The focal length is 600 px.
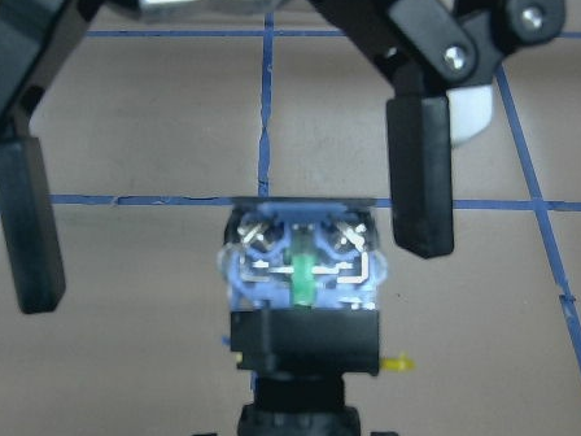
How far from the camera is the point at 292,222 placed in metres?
0.14

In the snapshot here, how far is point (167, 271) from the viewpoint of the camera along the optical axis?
0.49 metres

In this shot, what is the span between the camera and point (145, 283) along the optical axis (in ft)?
1.57

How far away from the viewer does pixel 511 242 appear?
1.700ft

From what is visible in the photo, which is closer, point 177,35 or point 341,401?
point 341,401

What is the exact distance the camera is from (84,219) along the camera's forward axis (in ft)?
1.69

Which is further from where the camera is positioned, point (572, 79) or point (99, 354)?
point (572, 79)

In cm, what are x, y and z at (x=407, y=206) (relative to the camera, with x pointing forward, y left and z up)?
(16.1, -3.1, 0.3)

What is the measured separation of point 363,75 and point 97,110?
27.4 cm

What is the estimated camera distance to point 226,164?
1.841 ft

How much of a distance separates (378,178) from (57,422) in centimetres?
33.7

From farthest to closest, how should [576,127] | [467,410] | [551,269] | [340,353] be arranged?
1. [576,127]
2. [551,269]
3. [467,410]
4. [340,353]

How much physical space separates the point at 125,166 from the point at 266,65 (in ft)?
0.64

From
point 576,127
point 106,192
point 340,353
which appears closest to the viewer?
point 340,353

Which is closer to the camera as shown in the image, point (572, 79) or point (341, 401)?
point (341, 401)

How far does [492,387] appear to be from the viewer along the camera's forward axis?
1.437ft

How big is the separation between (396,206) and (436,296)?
0.34m

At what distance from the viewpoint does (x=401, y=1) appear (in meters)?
0.14

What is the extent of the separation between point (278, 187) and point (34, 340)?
24.3cm

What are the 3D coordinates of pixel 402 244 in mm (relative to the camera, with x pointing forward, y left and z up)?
(167, -30, -7)

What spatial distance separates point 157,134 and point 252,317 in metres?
0.48

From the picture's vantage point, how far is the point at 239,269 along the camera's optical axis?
136mm

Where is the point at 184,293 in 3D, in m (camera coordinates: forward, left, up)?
(0.475, 0.085, -0.061)
